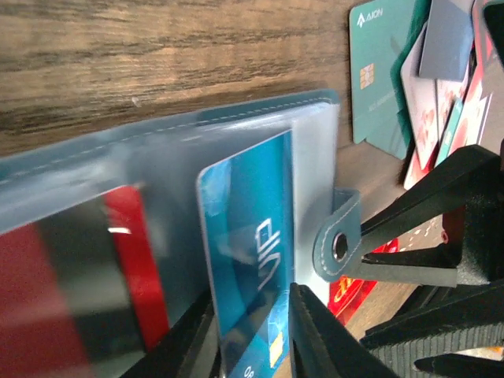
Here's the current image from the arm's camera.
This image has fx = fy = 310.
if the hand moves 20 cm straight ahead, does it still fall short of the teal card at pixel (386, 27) no
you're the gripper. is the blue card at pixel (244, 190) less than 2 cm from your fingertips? no
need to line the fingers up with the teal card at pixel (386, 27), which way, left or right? That's right.
